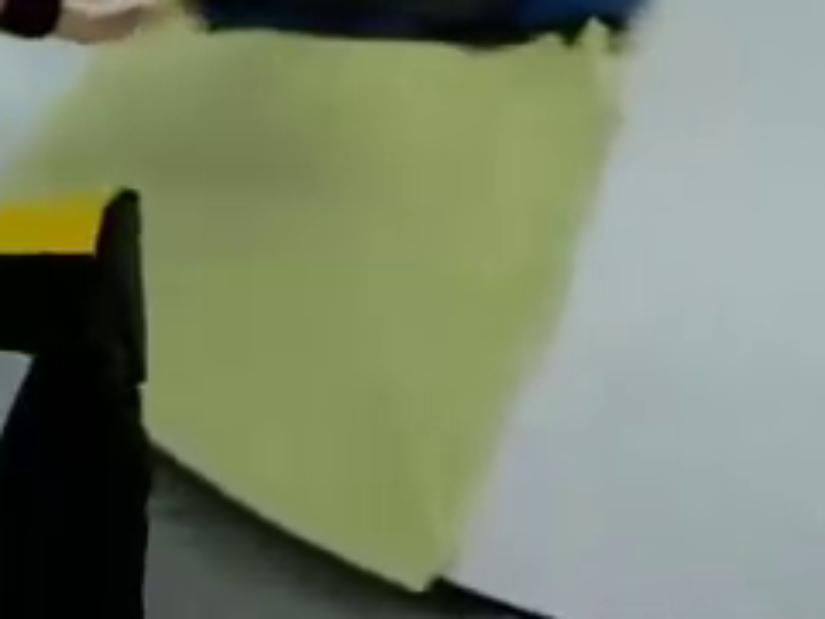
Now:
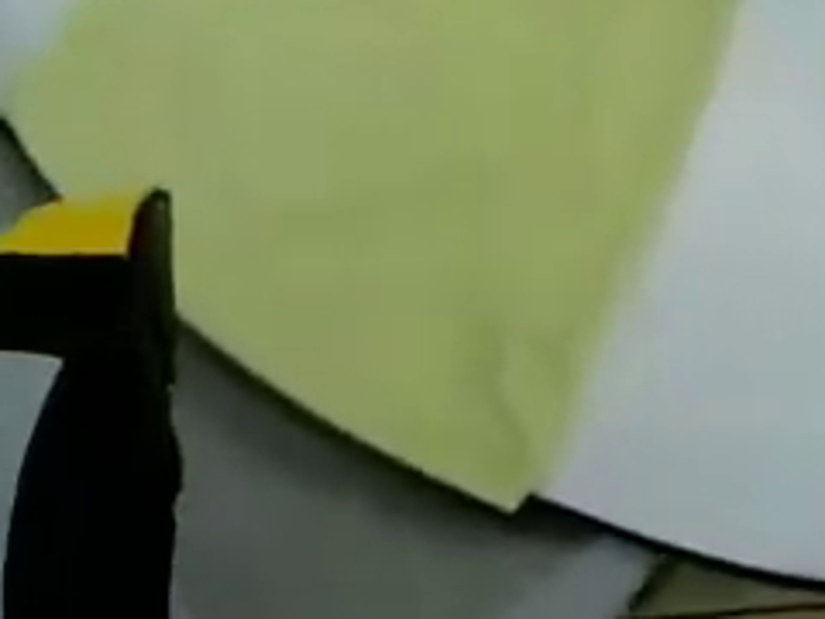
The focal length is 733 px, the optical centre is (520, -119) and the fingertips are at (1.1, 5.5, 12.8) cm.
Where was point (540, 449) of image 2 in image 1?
[446, 535]
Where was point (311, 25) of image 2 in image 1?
[235, 165]
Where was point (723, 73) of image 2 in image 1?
[603, 197]
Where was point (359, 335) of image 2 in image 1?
[282, 438]
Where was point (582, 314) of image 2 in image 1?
[483, 414]
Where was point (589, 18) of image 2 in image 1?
[479, 153]
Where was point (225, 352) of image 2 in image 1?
[166, 455]
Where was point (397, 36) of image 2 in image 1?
[310, 174]
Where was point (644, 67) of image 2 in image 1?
[528, 195]
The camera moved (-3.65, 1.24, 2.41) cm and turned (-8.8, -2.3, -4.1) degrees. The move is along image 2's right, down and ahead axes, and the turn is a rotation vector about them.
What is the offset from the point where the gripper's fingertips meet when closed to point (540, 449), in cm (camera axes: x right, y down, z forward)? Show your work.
In image 1: (446, 535)
Lens distortion: too large to triangulate
Depth ≈ 16.2 cm
Right of the camera ≈ 0.6 cm
Down from the camera ≈ 16.2 cm
From the fingertips = (right, down, depth) − fingertips = (0.6, 16.2, 16.2) − (1.1, 5.5, 12.8) = (-0.5, 10.7, 3.4) cm
Between the fingers? no
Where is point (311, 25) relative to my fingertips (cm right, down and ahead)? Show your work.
In image 1: (235, 165)
Lens distortion: too large to triangulate
Depth ≈ 31.4 cm
Right of the camera ≈ -9.4 cm
Down from the camera ≈ 6.5 cm
From the fingertips = (right, down, depth) − fingertips = (-9.4, 6.5, 31.4) − (1.1, 5.5, 12.8) = (-10.5, 1.0, 18.6) cm
Between the fingers? no
